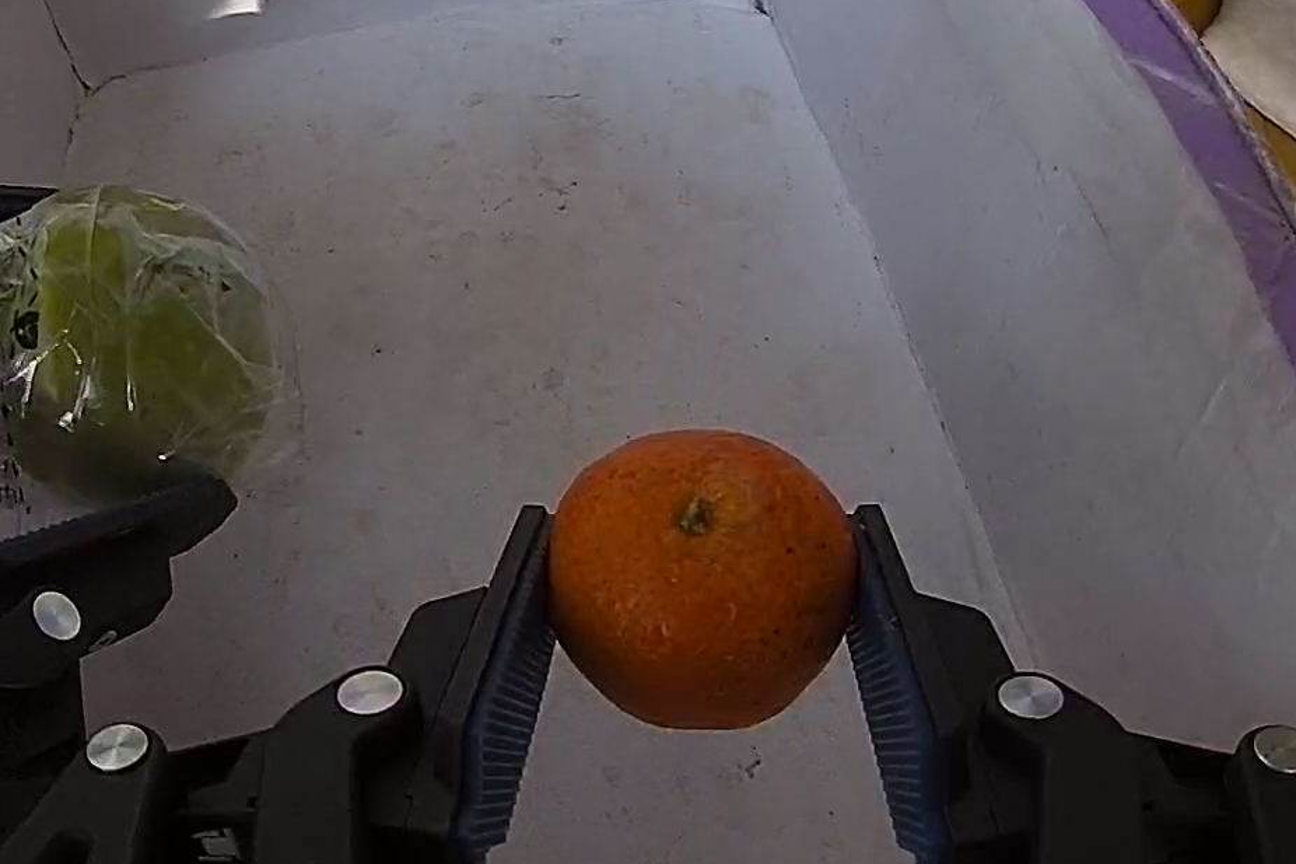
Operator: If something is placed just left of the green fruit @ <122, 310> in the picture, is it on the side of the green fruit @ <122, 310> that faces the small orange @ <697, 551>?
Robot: no
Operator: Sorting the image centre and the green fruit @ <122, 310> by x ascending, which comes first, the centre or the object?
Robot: the object
